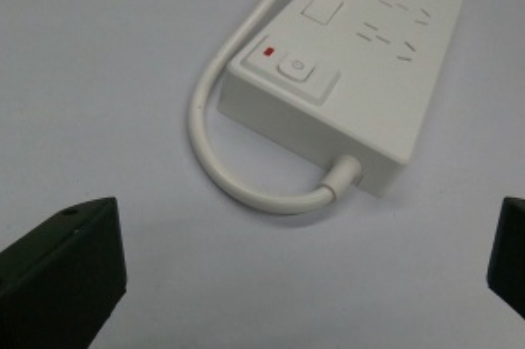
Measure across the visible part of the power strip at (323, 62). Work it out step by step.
True size ≈ 8.7 cm
Edges: (254, 38), (429, 99)
Apparent size = √((429 − 254)² + (99 − 38)²) = 185 px
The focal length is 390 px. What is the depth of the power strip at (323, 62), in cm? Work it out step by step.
Distance from the camera = focal length × true size ÷ apparent size = 390 × 8.7 ÷ 185 = 18.3 cm
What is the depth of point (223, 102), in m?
0.173
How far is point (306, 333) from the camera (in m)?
0.134
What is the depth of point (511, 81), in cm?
26.3
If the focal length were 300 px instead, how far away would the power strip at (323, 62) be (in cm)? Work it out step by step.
Distance from the camera = focal length × true size ÷ apparent size = 300 × 8.7 ÷ 185 = 14.1 cm
